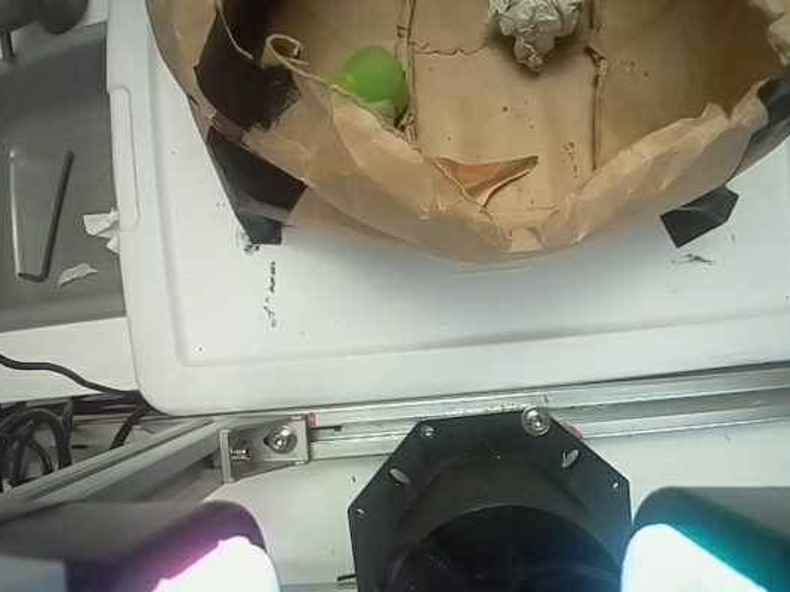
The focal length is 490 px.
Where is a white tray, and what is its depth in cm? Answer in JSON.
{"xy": [466, 326], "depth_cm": 28.4}
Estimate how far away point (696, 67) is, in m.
0.253
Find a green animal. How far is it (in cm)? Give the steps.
Position in the image: (373, 70)
Opposite edges: (349, 57), (408, 100)
Size in pixels = sqrt((408 - 349)^2 + (100 - 57)^2) = 73 px
Real size: about 3.6 cm
Depth = focal length * real size / size in pixels = 490 * 3.6 / 73 = 24.2 cm
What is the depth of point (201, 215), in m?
0.288
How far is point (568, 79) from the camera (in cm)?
26.5
